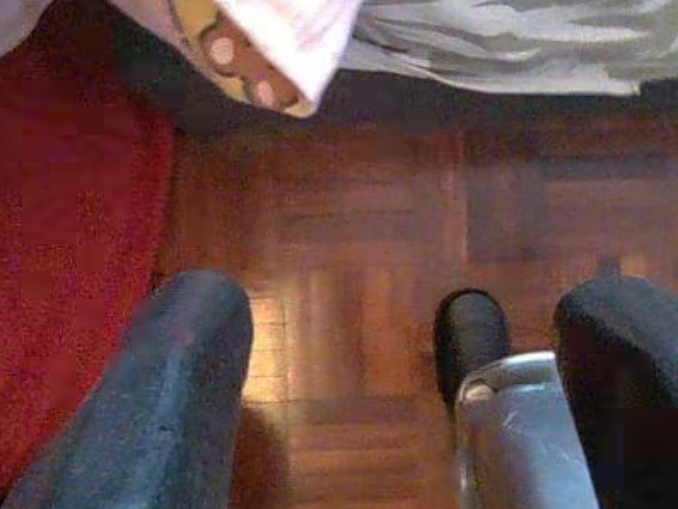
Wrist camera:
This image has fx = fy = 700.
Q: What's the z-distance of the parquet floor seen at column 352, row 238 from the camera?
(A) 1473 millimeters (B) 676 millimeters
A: B
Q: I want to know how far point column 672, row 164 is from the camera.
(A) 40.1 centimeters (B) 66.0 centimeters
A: B
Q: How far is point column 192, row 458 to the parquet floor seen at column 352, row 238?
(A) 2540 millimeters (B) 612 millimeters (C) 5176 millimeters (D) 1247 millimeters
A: B
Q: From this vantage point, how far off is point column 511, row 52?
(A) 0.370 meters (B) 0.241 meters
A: A
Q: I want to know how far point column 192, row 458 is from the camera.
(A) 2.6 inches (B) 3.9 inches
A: A
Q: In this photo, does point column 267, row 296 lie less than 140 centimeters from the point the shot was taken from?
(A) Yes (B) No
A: A
